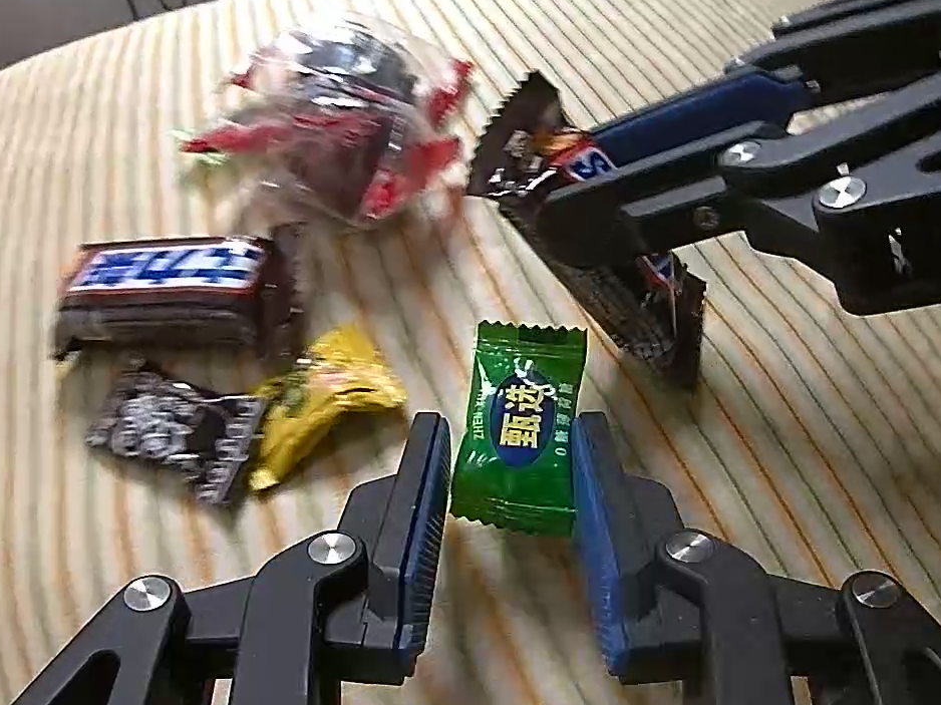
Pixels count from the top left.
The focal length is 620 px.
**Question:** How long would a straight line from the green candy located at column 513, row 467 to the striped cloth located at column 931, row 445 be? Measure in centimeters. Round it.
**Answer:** approx 13 centimeters

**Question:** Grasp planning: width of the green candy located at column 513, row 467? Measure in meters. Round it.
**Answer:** I'd estimate 0.02 meters.

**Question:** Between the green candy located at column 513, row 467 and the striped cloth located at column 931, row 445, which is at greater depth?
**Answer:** I think the striped cloth.

